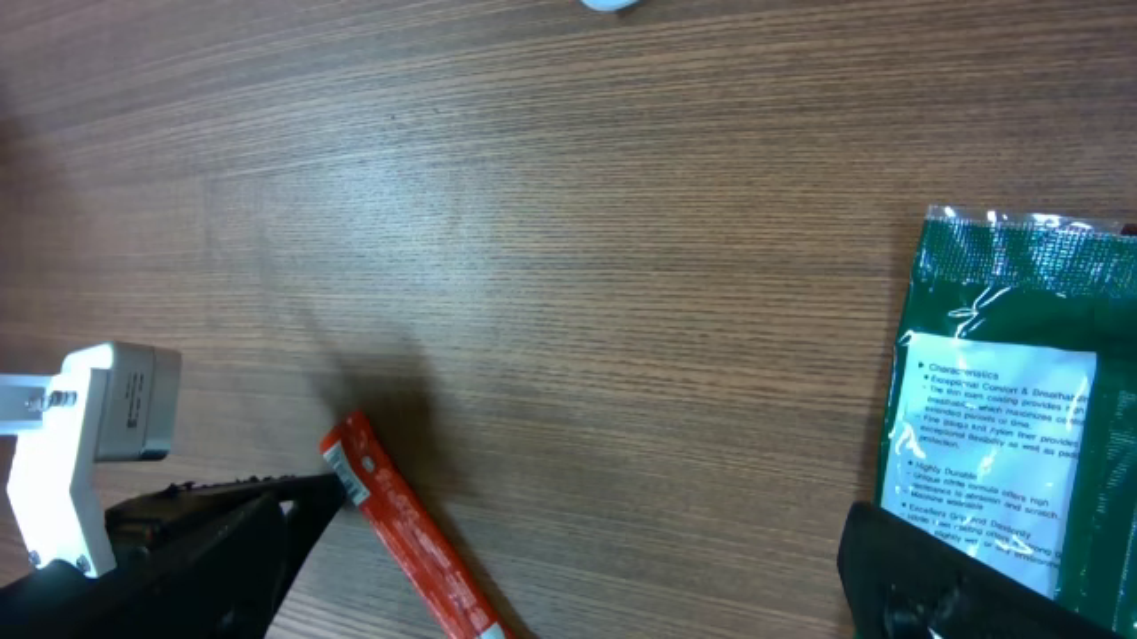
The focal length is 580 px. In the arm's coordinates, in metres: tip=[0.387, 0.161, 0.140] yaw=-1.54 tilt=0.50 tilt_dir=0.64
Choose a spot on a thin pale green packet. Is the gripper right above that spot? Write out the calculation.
Thin pale green packet: at (1008, 441)
Going straight down, the gripper lands at: (673, 393)
Error right in the image ≈ 0.113 m
Error up in the image ≈ -0.008 m
Image right, in the arm's axes = (cos(yaw), sin(yaw)) = (cos(-1.54), sin(-1.54)) = (0.031, -1.000)
Image up, in the arm's axes = (-sin(yaw), cos(yaw)) = (1.000, 0.031)
Move = error right × image right + error up × image up = 0.113 × (0.031, -1.000) + (-0.008) × (1.000, 0.031) = (-0.004, -0.113) m
New position = tip + move = (0.387, 0.161) + (-0.004, -0.113) = (0.383, 0.048) m
Length of the move = √((-0.004)² + (-0.113)²) = 0.113 m
Lined up (within 0.02 m)? 0.113 ≥ 0.02, so no
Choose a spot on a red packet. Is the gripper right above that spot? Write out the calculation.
Red packet: at (377, 487)
Going straight down, the gripper lands at: (673, 393)
Error right in the image ≈ -0.141 m
Error up in the image ≈ -0.053 m
Image right, in the arm's axes = (cos(yaw), sin(yaw)) = (cos(-1.54), sin(-1.54)) = (0.031, -1.000)
Image up, in the arm's axes = (-sin(yaw), cos(yaw)) = (1.000, 0.031)
Move = error right × image right + error up × image up = -0.141 × (0.031, -1.000) + (-0.053) × (1.000, 0.031) = (-0.057, 0.139) m
New position = tip + move = (0.387, 0.161) + (-0.057, 0.139) = (0.330, 0.300) m
Length of the move = √((-0.057)² + 0.139²) = 0.150 m
Lined up (within 0.02 m)? 0.150 ≥ 0.02, so no
